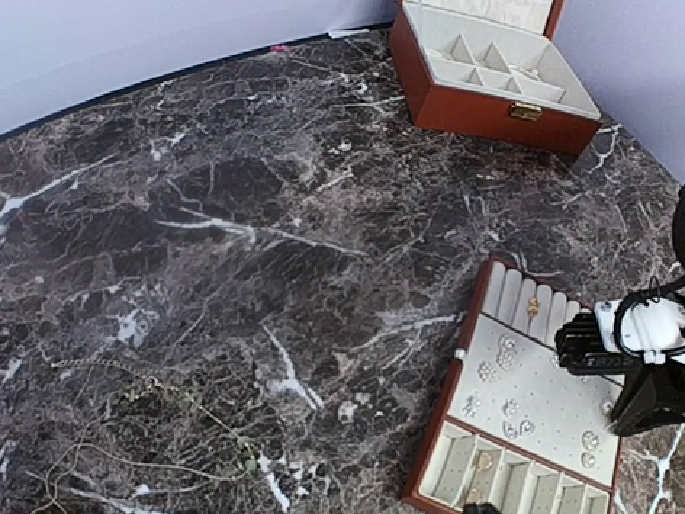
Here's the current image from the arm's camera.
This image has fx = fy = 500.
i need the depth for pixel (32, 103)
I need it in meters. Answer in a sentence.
In this image, the depth of pixel (32, 103) is roughly 0.412 meters.
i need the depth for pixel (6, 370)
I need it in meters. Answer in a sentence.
In this image, the depth of pixel (6, 370) is roughly 0.280 meters.
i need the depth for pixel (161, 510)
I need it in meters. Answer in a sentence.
In this image, the depth of pixel (161, 510) is roughly 0.260 meters.
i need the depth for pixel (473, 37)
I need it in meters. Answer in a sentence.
In this image, the depth of pixel (473, 37) is roughly 0.605 meters.
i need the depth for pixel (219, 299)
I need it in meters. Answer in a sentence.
In this image, the depth of pixel (219, 299) is roughly 0.351 meters.
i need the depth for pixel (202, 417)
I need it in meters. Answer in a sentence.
In this image, the depth of pixel (202, 417) is roughly 0.300 meters.
